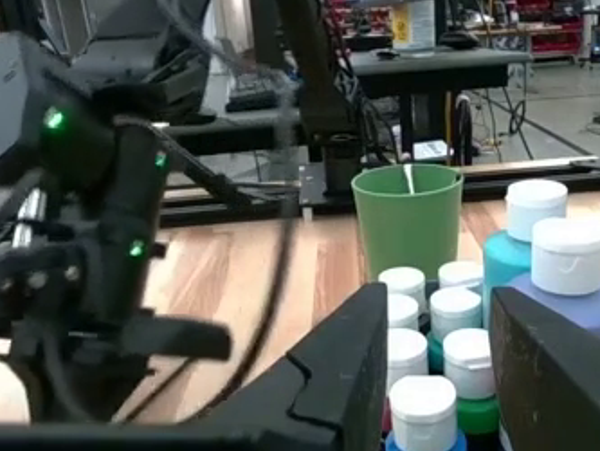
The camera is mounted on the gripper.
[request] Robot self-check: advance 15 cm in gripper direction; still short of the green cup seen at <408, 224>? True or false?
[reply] True.
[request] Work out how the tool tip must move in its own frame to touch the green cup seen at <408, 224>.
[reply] Right 0.3 cm, then down 10.6 cm, then forward 30.1 cm.
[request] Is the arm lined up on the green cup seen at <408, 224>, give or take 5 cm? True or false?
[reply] False.
